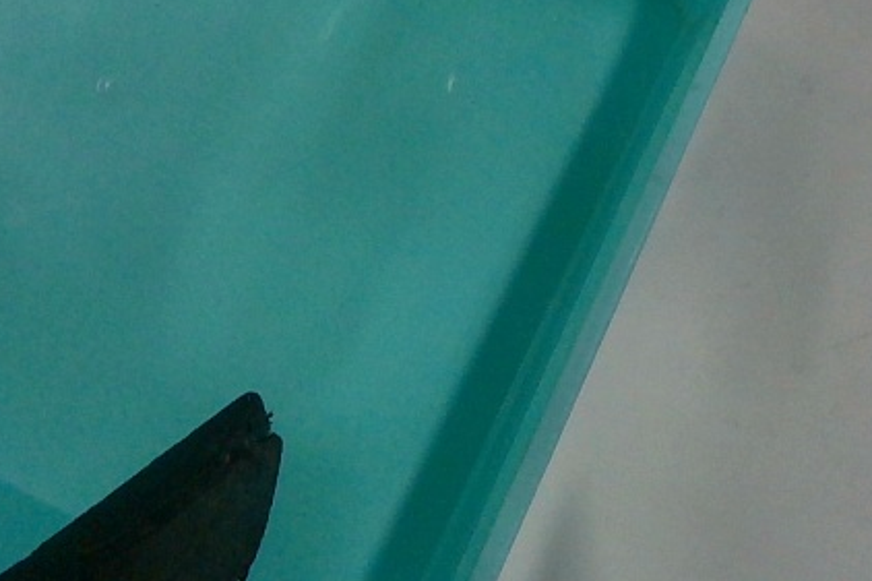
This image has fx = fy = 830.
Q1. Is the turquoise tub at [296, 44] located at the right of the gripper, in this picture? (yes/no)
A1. No.

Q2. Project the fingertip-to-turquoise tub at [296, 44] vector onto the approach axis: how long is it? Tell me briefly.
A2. Looks like 18.1 centimeters.

